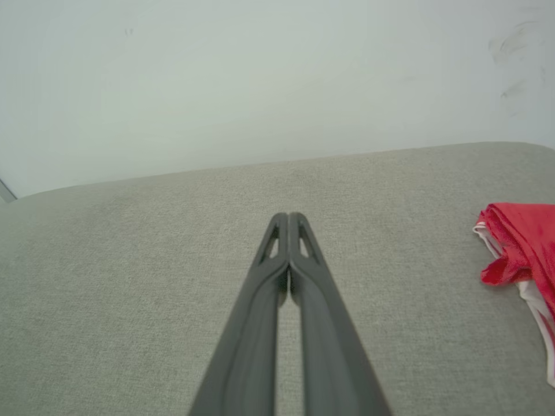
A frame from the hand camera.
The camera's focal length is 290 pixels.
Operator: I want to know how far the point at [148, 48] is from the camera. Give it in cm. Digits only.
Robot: 58.7
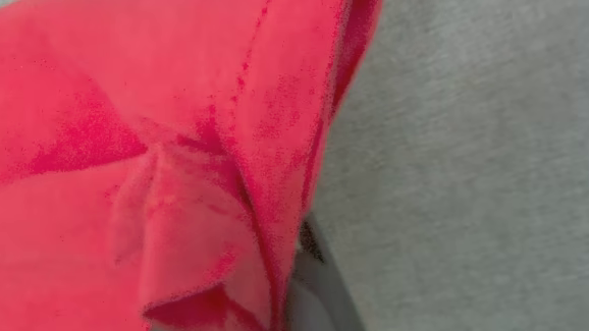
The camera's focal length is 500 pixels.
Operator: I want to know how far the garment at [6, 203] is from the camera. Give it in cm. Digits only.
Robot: 17.0
